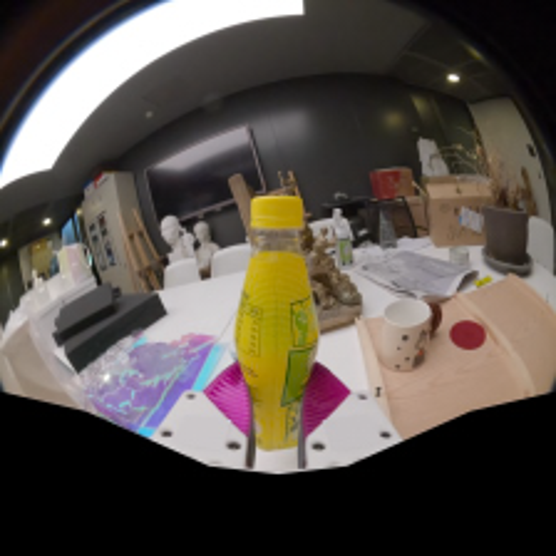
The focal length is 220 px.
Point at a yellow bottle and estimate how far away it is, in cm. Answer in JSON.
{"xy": [276, 326], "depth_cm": 10.0}
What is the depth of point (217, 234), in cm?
254.2
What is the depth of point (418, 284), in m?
0.522
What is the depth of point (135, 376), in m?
0.392
